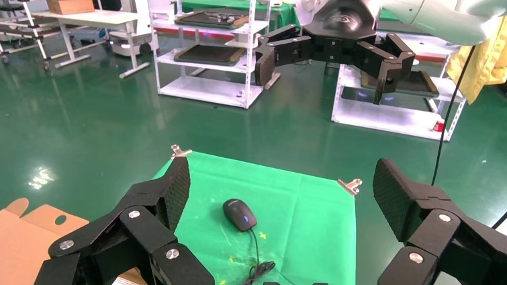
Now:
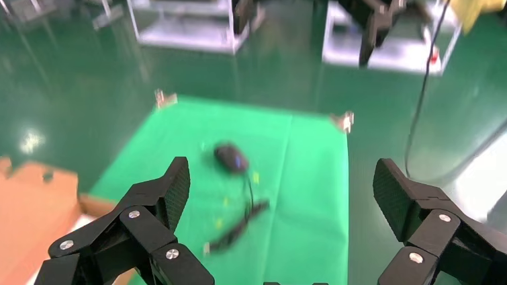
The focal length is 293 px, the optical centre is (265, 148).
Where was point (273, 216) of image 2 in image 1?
[278, 279]
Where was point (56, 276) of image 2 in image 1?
on the gripper
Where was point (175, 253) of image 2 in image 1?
on the gripper
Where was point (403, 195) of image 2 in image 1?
on the gripper
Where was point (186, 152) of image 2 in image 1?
[195, 204]
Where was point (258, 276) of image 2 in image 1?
out of view
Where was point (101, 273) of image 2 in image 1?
on the gripper
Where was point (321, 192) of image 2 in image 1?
[328, 256]
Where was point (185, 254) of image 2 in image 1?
on the gripper
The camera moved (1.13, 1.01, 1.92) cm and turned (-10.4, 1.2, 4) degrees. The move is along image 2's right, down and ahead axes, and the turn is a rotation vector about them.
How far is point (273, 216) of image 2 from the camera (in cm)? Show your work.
Match in image 1: (278, 279)
Lens distortion: small
Corrected for the turn = (278, 279) rotated by (10.4, -1.2, -4) degrees = (278, 218)
Shift in x = 278 - 273 = 5 px, too small to triangulate
Estimated depth ~ 59.3 cm
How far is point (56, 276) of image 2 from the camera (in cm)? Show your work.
Match in image 1: it moves with the camera, so can't triangulate
Estimated depth ~ 7.9 cm
